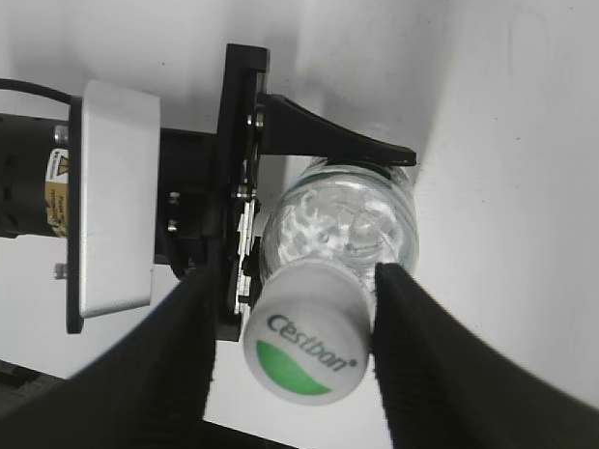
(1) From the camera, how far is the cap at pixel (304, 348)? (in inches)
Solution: around 4.3 in
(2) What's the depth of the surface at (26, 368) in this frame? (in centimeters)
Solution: around 38.4 cm
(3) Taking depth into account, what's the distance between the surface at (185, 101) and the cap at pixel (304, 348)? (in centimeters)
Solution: around 21.0 cm
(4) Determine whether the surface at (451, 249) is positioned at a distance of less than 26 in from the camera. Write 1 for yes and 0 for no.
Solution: 1
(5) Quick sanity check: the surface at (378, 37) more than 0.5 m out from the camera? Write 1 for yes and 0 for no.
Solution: 0
